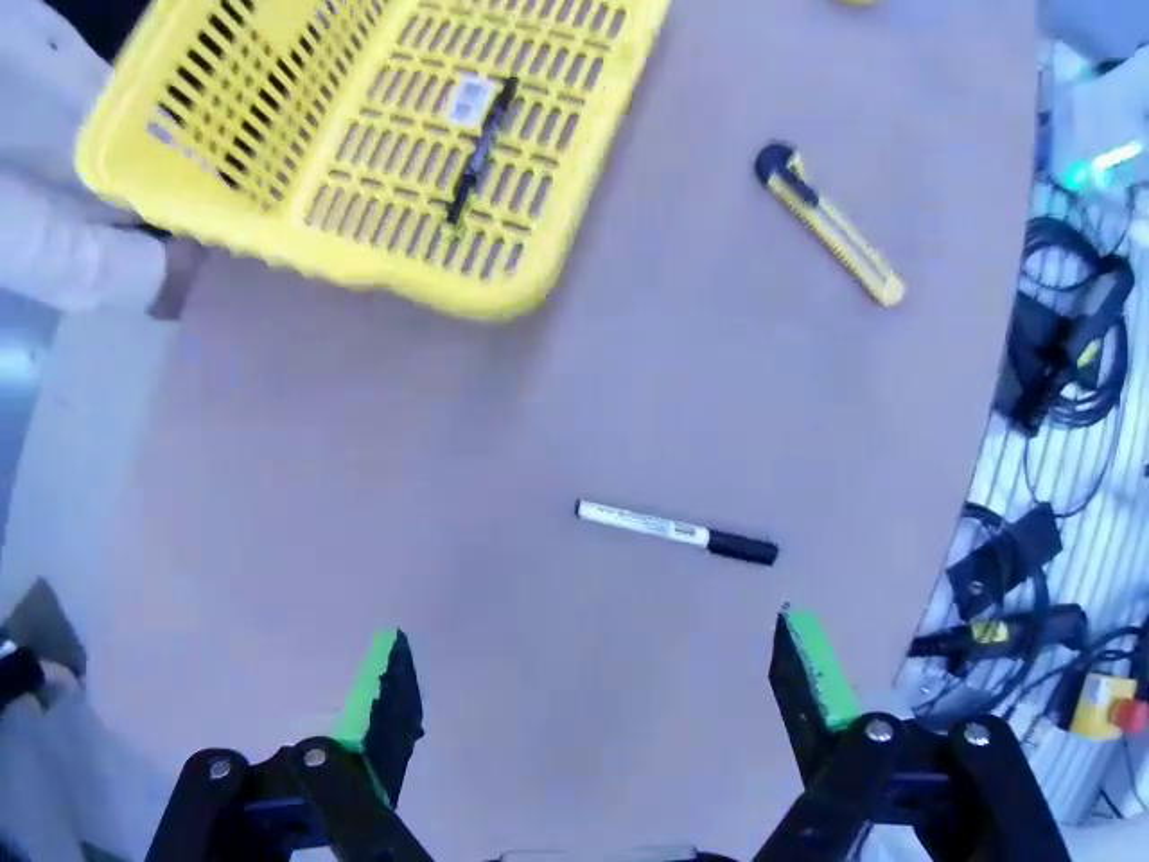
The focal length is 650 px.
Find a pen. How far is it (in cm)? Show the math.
Location: (724, 543)
Endpoints: (577, 508), (776, 556)
Span in the image = sqrt((776 - 577)**2 + (556 - 508)**2) = 205 px
Actual span ~ 13.6 cm
Depth = focal length * actual span / span in the image = 650 * 13.6 / 205 = 43.1 cm
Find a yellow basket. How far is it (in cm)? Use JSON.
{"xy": [297, 133], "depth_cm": 39.1}
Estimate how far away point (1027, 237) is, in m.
0.566
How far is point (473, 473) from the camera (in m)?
0.421
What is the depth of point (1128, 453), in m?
0.567
